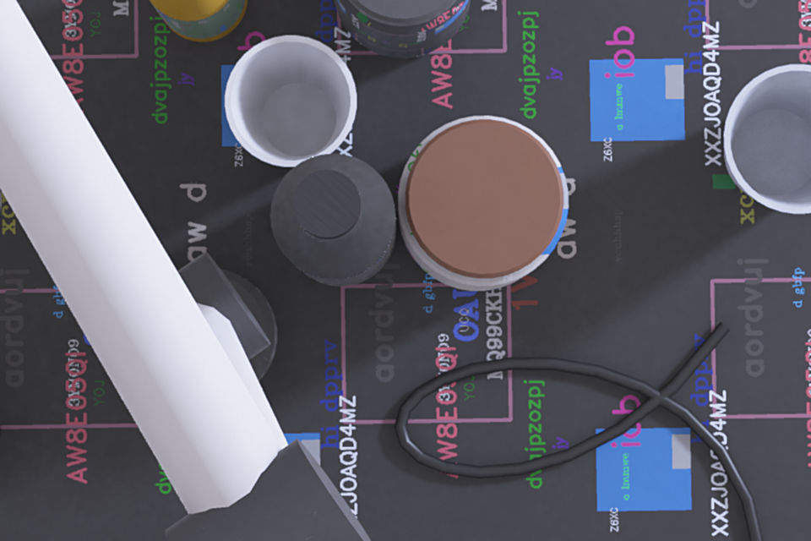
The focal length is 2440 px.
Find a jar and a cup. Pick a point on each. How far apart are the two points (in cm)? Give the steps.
Jar: at (481, 203), depth ≈ 119.1 cm
Cup: at (291, 100), depth ≈ 130.7 cm
Offset across the image ≈ 11.5 cm
Depth offset = 130.7 - 119.1 = 11.6 cm
Distance = √(offset across the image² + depth offset²) = √(11.5² + 11.6²) = 16.3 cm
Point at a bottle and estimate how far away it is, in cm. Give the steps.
Location: (334, 219)
Edges: (292, 262), (380, 175)
Size in pixels = √((380 - 292)² + (262 - 175)²) = 124 px
Physical size ≈ 5.9 cm
Depth = focal length × physical size / size in pixels = 2440 × 5.9 / 124 = 116.1 cm
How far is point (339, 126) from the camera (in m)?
1.27
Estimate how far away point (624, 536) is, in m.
1.30
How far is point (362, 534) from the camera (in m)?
0.88
